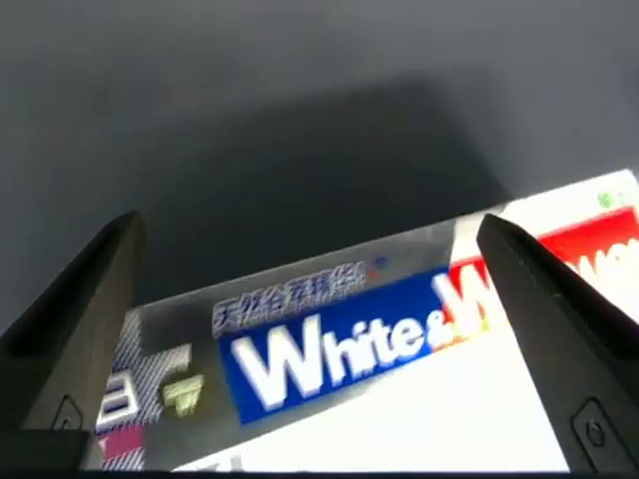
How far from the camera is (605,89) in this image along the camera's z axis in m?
0.241

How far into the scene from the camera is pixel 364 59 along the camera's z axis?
0.684 feet

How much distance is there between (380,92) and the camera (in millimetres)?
207

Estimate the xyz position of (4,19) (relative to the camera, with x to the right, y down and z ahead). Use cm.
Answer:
(-12.5, -8.8, 16.4)

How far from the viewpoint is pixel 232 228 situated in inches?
7.05

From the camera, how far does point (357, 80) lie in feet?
0.673

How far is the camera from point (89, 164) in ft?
0.539

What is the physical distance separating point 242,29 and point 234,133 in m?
0.051

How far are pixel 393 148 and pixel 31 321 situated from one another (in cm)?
16.2

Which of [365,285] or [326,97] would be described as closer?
[365,285]

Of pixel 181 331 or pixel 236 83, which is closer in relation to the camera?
pixel 181 331

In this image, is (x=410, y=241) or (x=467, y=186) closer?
(x=410, y=241)

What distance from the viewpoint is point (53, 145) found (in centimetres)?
16.2

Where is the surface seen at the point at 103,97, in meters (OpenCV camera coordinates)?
(-0.088, -0.058, 0.172)

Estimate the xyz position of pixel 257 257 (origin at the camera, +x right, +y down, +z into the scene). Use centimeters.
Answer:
(-2.6, 0.8, 18.1)

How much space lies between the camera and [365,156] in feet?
0.658

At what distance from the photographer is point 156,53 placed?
0.182 meters

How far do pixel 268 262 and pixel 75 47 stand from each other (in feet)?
0.394

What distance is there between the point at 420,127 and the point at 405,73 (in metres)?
0.027

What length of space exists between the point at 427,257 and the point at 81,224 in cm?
12.9

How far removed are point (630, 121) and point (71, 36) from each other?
0.273 metres
